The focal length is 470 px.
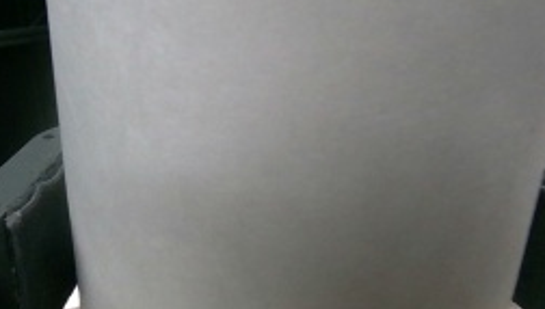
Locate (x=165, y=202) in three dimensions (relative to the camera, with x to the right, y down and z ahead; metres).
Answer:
(-0.012, 0.005, 0.054)

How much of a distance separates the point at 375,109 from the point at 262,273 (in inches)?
0.89

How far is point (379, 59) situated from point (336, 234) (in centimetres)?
2.0

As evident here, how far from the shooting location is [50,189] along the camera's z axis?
0.072 meters

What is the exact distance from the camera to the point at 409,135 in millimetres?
49

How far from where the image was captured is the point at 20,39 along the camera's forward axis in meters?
1.150

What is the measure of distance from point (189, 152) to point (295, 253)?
16mm

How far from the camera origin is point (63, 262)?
7.7 centimetres

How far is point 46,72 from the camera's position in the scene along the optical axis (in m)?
1.266

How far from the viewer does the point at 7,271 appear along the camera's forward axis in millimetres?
65

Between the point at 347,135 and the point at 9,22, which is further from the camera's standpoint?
the point at 9,22

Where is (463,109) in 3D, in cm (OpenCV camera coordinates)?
(2.0, -0.5, 5.0)

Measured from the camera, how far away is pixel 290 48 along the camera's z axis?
0.148 ft

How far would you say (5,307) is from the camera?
2.64 inches

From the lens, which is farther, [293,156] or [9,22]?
[9,22]

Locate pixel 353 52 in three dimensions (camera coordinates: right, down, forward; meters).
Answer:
(0.008, -0.010, 0.045)

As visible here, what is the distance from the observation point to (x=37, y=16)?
121.9 centimetres

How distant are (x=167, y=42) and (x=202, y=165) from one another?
0.014 metres
